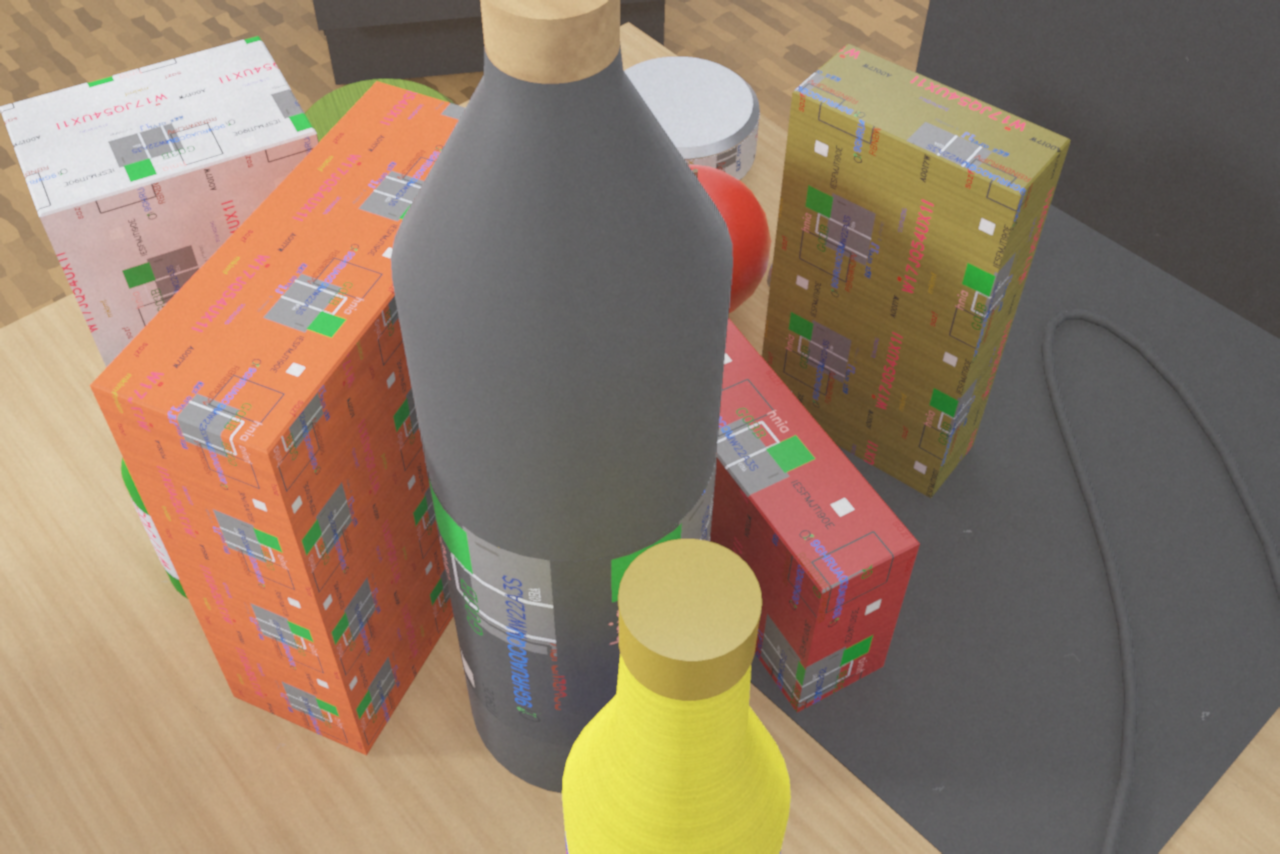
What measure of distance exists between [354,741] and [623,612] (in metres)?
0.256

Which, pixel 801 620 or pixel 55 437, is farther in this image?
pixel 55 437

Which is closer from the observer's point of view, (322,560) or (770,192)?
(322,560)

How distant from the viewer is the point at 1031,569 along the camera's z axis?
1.846 ft

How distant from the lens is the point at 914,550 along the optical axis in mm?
468

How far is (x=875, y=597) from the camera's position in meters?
0.479

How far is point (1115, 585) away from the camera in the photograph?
552 mm

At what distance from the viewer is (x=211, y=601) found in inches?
18.12

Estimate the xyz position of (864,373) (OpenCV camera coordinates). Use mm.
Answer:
(93, -22, 560)

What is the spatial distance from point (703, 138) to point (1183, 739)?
363 mm

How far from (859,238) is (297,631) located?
250 millimetres

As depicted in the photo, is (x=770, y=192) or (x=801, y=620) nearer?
(x=801, y=620)

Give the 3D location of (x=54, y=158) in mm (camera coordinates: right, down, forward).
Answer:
(-203, -93, 467)

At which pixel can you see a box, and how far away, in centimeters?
[299,435], 37.9 centimeters

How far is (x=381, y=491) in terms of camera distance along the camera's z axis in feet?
1.450

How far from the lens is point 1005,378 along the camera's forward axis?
63.1cm

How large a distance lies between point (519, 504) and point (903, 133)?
208 mm

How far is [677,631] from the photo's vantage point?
27.7 cm
